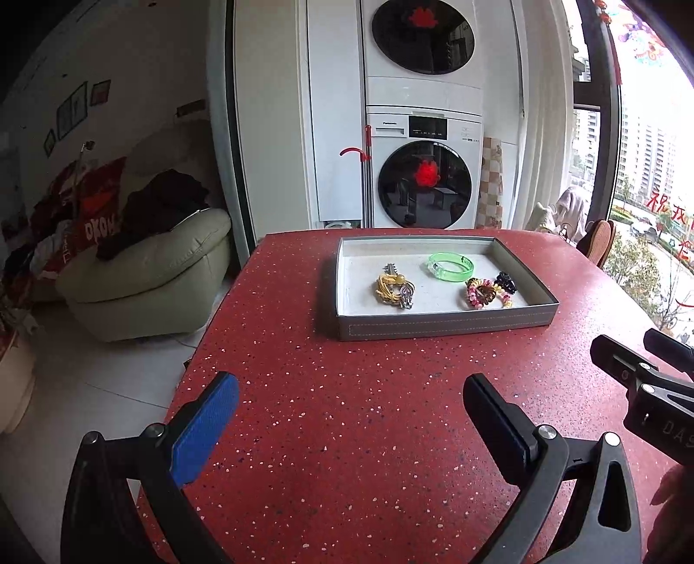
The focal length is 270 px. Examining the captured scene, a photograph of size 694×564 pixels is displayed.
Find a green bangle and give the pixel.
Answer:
[451, 266]

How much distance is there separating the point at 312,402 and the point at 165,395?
38.18 inches

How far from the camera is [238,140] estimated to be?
2.847 ft

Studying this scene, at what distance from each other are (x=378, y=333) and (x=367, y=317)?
0.026m

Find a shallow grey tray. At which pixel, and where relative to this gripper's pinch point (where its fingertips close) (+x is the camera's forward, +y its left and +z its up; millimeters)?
[442,327], offset (154, -103, 1)

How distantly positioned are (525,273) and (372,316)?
26.7 centimetres

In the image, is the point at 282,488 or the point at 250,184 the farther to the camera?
the point at 250,184

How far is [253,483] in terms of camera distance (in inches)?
6.52

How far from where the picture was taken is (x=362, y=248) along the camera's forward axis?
0.455 meters

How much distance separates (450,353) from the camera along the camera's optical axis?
0.273 meters

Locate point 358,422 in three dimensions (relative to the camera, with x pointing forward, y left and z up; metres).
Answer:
(0.214, -0.008, -0.108)

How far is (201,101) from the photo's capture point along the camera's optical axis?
130.5 centimetres

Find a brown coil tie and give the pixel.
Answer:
(487, 294)

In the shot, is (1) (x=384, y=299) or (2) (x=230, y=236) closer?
(1) (x=384, y=299)

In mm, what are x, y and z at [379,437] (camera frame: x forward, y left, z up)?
(200, -24, -117)

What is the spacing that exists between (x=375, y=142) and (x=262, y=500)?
52.17 inches

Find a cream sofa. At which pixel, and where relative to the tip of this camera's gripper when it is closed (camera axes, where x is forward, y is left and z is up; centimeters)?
[147, 269], offset (64.1, 74.2, 13.4)

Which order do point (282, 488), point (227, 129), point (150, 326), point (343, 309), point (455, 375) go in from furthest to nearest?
point (150, 326) > point (227, 129) > point (343, 309) > point (455, 375) > point (282, 488)

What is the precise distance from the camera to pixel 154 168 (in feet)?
3.549

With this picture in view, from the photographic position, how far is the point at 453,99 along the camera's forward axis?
3.156ft

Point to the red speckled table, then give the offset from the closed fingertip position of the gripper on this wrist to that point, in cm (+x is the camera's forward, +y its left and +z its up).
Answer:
(347,411), offset (9.3, 0.2, -6.8)

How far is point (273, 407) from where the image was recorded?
0.751 ft
